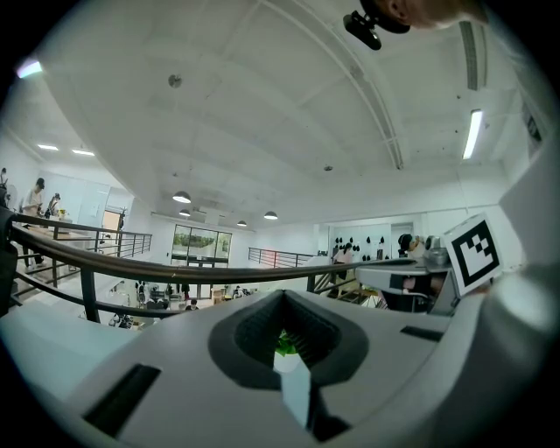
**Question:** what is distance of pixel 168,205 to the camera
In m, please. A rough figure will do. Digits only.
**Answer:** 5.18

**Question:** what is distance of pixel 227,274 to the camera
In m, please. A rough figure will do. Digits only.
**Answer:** 0.61

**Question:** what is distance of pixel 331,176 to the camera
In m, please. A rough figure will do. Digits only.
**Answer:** 4.03

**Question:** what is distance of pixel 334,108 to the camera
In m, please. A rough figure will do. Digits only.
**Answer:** 1.81

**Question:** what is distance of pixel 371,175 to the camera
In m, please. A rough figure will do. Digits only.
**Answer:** 3.28

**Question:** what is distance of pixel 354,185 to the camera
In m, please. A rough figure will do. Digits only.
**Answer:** 3.66

